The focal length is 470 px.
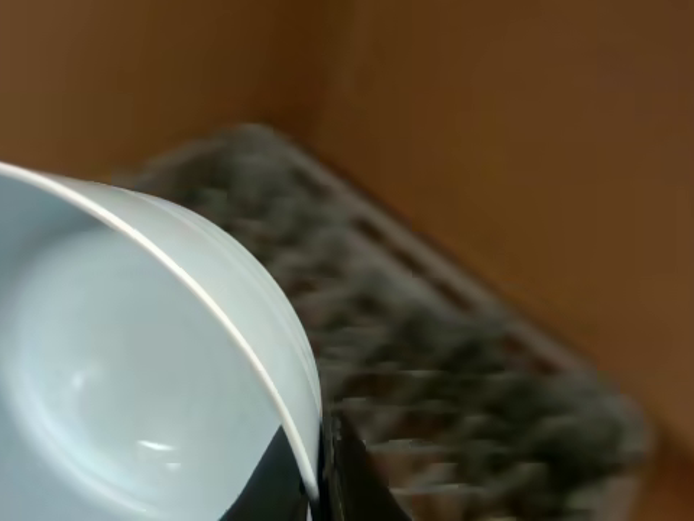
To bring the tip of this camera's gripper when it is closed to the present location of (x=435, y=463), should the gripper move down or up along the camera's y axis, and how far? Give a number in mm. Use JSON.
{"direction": "down", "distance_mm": 144}

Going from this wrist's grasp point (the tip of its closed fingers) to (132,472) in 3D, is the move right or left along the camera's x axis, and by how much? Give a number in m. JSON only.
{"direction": "left", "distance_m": 0.055}

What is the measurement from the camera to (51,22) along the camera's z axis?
307mm

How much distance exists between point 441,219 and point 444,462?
0.290 metres

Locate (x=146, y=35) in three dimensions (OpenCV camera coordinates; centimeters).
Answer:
(-16.4, -18.5, 37.2)

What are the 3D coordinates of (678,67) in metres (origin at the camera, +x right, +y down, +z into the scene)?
(0.267, -0.156, 0.393)

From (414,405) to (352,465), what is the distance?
40.0 centimetres

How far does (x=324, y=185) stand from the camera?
0.515 m

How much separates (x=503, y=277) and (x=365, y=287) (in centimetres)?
17.9

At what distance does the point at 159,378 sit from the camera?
0.429 ft

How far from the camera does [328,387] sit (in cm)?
44.2

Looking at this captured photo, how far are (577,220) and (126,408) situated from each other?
0.479 m

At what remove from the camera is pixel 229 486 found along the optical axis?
0.127 metres

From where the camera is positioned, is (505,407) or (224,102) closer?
(505,407)

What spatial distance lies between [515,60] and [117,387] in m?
0.464

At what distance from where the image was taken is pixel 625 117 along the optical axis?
1.413 feet

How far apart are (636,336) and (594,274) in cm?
8.0

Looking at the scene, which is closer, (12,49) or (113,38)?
(12,49)

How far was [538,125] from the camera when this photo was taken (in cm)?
47.7

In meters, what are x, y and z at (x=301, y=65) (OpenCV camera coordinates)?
(-0.054, -0.229, 0.549)

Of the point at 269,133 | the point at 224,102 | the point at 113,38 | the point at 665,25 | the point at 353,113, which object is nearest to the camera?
the point at 113,38

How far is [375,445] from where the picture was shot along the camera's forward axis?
0.414 m

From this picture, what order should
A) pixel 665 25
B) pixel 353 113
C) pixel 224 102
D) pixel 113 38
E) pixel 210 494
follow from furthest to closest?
pixel 353 113, pixel 224 102, pixel 665 25, pixel 113 38, pixel 210 494

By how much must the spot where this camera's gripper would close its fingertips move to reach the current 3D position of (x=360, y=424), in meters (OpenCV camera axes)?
(0.019, 0.113, 0.329)

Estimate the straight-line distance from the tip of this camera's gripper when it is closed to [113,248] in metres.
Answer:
0.072

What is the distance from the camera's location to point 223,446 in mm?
128

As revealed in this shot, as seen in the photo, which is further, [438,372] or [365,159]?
[365,159]
